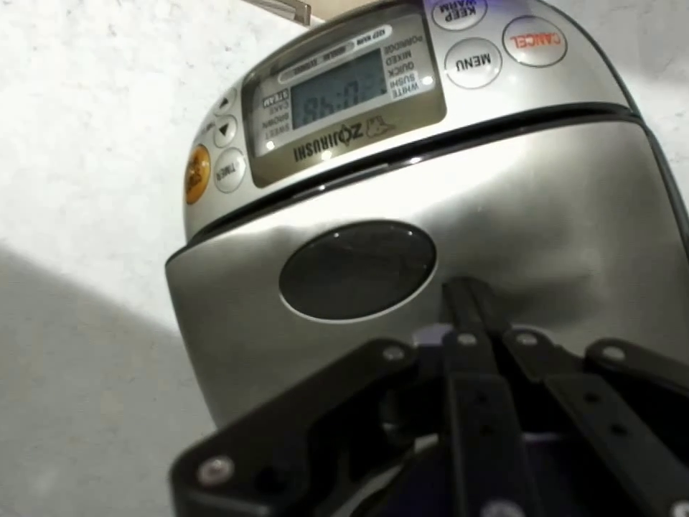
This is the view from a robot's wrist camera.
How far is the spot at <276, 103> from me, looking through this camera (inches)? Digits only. 8.8
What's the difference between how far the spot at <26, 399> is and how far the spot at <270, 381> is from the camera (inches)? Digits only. 14.1
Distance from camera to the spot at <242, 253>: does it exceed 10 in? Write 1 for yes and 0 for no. 0
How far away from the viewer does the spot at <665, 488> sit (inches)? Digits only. 2.8
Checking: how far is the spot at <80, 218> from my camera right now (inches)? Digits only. 18.9
